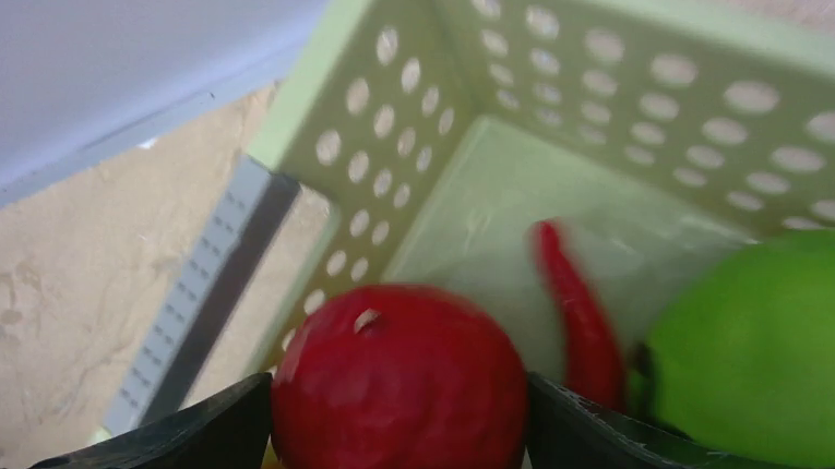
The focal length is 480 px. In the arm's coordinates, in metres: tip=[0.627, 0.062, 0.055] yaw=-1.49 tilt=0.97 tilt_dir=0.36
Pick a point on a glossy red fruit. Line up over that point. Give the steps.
Glossy red fruit: pixel (402, 400)
Going straight down, the gripper lands at: (391, 382)
Gap right in the image ≈ 0.018 m
Gap up in the image ≈ -0.001 m
Image right, in the arm's axes = (cos(yaw), sin(yaw)) = (cos(-1.49), sin(-1.49)) = (0.081, -0.997)
Image up, in the arm's axes = (-sin(yaw), cos(yaw)) = (0.997, 0.081)
Move = gap right × image right + gap up × image up = 0.018 × (0.081, -0.997) + (-0.001) × (0.997, 0.081) = (0.000, -0.018) m
New position = tip + move = (0.627, 0.062) + (0.000, -0.018) = (0.627, 0.044) m
Distance to move = √(0.000² + (-0.018)²) = 0.018 m
Lined up before the move (within 0.02 m)? 0.018 < 0.02, so yes
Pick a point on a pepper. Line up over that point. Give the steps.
Pepper: pixel (594, 379)
Going straight down, the gripper lands at: (391, 382)
Gap right in the image ≈ 0.059 m
Gap up in the image ≈ 0.000 m
Image right, in the arm's axes = (cos(yaw), sin(yaw)) = (cos(-1.49), sin(-1.49)) = (0.081, -0.997)
Image up, in the arm's axes = (-sin(yaw), cos(yaw)) = (0.997, 0.081)
Move = gap right × image right + gap up × image up = 0.059 × (0.081, -0.997) + 0.000 × (0.997, 0.081) = (0.005, -0.059) m
New position = tip + move = (0.627, 0.062) + (0.005, -0.059) = (0.632, 0.003) m
Distance to move = √(0.005² + (-0.059)²) = 0.059 m
Lined up before the move (within 0.02 m)? 0.059 ≥ 0.02, so no
